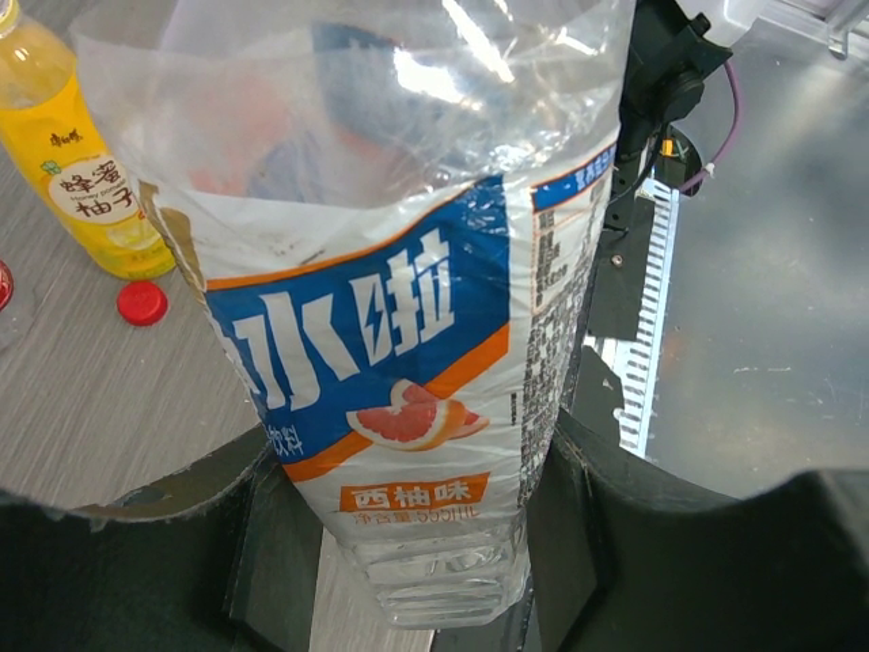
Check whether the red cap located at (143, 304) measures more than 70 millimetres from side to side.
no
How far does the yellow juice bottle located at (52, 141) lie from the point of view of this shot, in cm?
It's about 25.4 centimetres away.
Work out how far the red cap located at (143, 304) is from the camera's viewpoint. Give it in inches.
It's about 14.7 inches away.
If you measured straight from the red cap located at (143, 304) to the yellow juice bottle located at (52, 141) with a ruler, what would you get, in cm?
That's roughly 14.2 centimetres.
